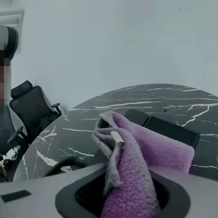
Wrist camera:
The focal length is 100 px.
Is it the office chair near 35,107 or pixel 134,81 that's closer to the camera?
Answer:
pixel 134,81
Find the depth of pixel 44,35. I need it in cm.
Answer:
roughly 94.4 cm
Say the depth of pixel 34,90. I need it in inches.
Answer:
roughly 53.9 in
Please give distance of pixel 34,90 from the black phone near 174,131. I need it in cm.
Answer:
roughly 177.6 cm
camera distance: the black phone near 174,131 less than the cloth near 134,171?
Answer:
no
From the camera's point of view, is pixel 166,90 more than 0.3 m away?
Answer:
yes
